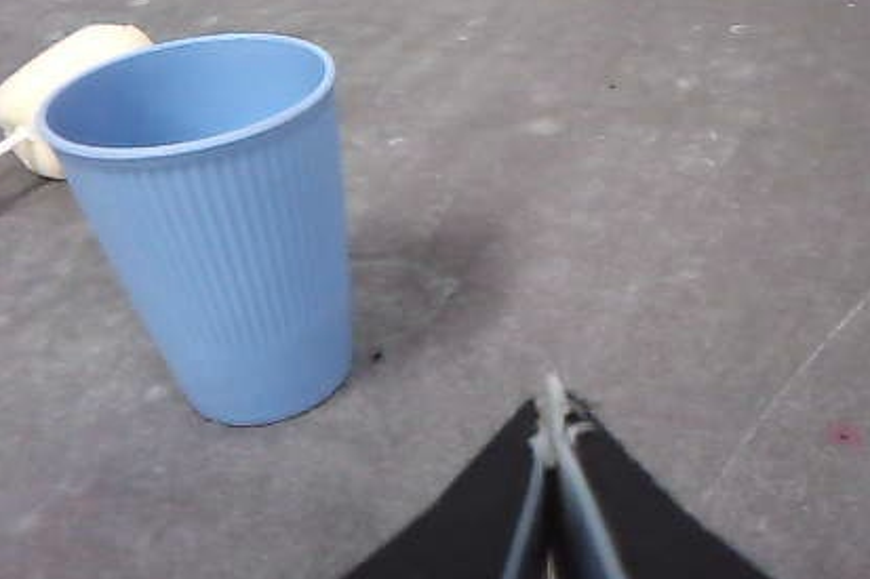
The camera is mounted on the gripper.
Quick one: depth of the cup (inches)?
Around 10.3 inches
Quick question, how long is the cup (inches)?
Around 4.9 inches
